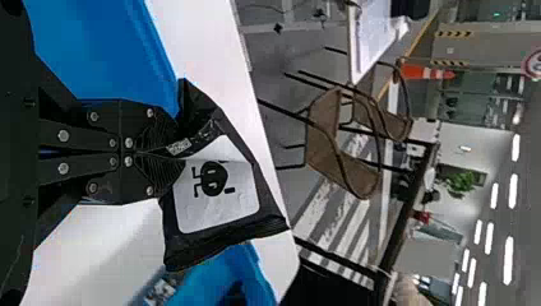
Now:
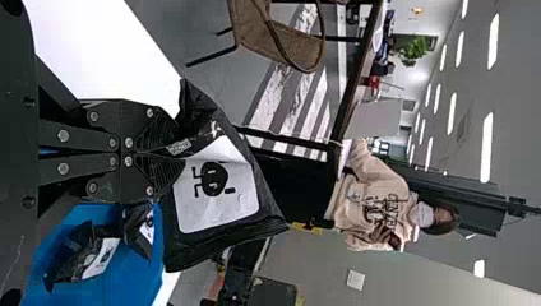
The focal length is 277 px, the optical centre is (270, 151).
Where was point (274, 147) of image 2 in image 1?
[310, 256]
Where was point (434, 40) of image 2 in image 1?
[483, 176]
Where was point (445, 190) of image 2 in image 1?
out of view
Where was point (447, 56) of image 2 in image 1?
[499, 195]
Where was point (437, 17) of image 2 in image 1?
[485, 156]
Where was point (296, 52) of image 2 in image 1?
[354, 179]
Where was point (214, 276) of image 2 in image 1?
out of view
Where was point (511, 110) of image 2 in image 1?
out of view
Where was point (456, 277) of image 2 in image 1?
out of view
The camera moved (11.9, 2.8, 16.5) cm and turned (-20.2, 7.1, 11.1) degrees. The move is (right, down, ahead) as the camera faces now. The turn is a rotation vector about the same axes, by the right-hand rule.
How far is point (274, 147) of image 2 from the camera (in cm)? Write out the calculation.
In image 1: (310, 256)
Lens distortion: small
Without the rotation = (310, 256) rotated by (20.2, -7.1, -11.1) degrees = (283, 148)
Shift in x = 283 − 274 = 9 px, too small to triangulate
Depth by eye ≈ 332.1 cm
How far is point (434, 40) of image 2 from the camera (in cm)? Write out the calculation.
In image 1: (483, 176)
Lens distortion: small
Without the rotation = (483, 176) rotated by (20.2, -7.1, -11.1) degrees = (434, 41)
Shift in y = 41 − 40 = 1 px, too small to triangulate
Depth by eye ≈ 806.6 cm
